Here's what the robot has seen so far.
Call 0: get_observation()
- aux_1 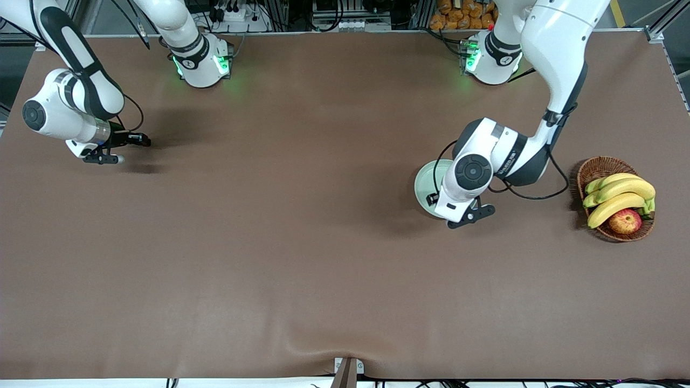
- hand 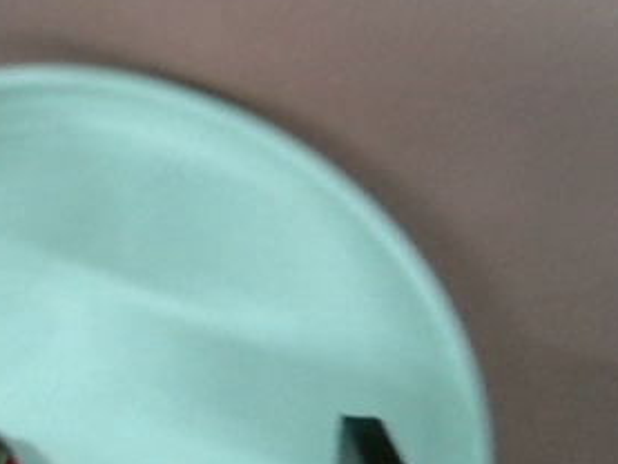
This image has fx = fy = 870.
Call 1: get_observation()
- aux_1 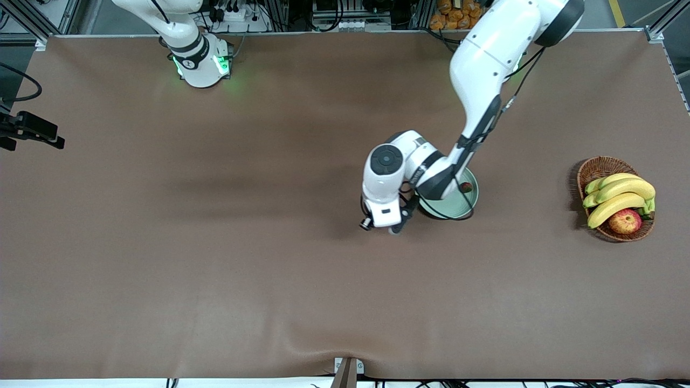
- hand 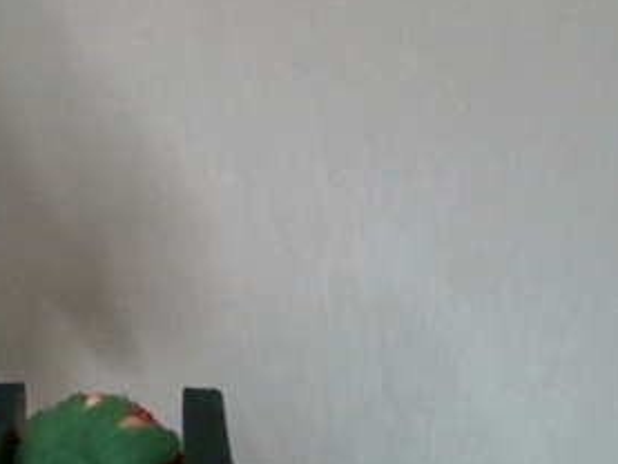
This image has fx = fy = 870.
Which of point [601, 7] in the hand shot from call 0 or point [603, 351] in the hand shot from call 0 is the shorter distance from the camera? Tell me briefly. Closer: point [601, 7] in the hand shot from call 0
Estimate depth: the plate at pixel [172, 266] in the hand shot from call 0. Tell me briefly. The plate at pixel [172, 266] in the hand shot from call 0 sits about 22.2 cm away.
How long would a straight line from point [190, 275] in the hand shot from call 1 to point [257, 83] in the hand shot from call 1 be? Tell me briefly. I'd say 4.4 cm.
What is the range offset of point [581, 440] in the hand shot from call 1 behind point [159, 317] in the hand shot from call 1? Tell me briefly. by 3.1 cm
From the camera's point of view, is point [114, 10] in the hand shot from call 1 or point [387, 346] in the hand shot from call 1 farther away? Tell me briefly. Point [387, 346] in the hand shot from call 1 is farther.
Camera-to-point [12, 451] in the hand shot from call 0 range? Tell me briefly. Looks like 24.7 cm.
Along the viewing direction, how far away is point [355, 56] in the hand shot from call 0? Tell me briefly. Around 20.6 cm.
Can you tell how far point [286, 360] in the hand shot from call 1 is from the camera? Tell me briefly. 19.9 cm or so.
